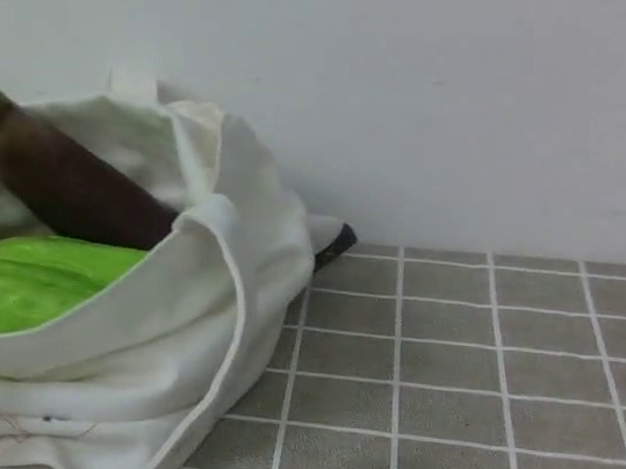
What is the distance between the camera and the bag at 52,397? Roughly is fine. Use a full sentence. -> In camera coordinates, the bag at 52,397 has a depth of 39cm.
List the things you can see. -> cloth bag, green item, dark brown object, gridded surface, wall
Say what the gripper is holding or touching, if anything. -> nothing clearly visible
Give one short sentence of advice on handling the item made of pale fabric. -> Grasp it by its strap and lift slowly so the contents don't spill out.
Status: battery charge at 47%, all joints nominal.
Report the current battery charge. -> 47%
